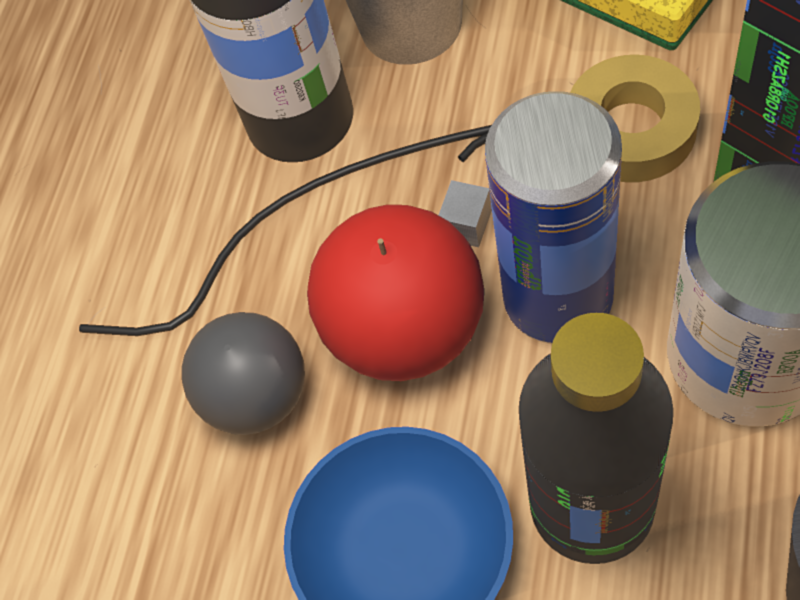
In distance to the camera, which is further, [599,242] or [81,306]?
[81,306]

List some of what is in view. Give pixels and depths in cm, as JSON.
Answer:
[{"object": "ball", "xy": [243, 373], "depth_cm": 51.9}, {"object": "bowl", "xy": [399, 522], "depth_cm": 52.9}]

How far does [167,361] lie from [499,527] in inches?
7.48

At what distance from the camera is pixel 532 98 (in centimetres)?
46.6

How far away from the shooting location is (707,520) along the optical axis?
0.52m

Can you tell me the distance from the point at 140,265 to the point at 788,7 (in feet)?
1.12

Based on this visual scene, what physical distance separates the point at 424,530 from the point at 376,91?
0.25 meters

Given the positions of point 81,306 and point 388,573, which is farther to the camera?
point 81,306

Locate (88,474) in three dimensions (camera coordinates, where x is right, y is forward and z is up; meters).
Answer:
(-0.149, 0.565, -0.084)

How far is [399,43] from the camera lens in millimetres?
632

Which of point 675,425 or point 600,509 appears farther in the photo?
point 675,425

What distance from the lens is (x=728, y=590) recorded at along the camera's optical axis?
19.72 inches

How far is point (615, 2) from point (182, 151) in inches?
9.71

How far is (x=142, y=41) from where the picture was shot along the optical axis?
685mm

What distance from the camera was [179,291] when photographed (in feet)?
1.98

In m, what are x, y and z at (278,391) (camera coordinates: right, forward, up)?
(-0.054, 0.526, -0.041)

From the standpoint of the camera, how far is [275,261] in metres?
0.60

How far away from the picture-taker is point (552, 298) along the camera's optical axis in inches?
20.36
